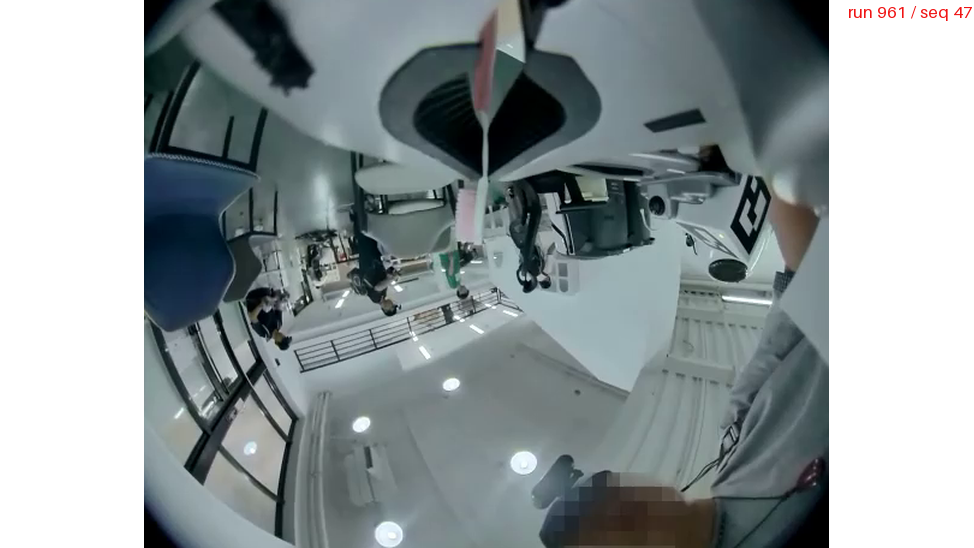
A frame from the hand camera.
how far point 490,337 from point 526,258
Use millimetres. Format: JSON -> {"value_mm": 7561}
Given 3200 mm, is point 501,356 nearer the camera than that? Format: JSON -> {"value": false}
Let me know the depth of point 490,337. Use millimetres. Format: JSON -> {"value_mm": 7993}
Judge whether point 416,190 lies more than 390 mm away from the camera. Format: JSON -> {"value": true}
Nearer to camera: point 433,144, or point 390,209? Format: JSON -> {"value": "point 433,144"}
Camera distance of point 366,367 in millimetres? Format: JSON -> {"value_mm": 4997}
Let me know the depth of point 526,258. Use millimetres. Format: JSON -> {"value_mm": 1034}
